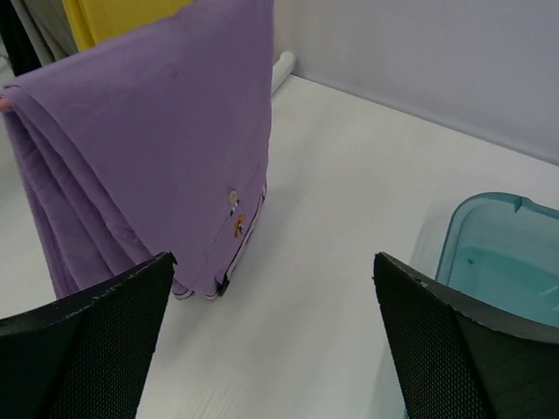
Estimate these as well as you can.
> How far apart are the jaw tips and the cloth @ (141, 133) in meters? Reply in plain English.
The cloth @ (141, 133) lies roughly 0.125 m from the fingertips.
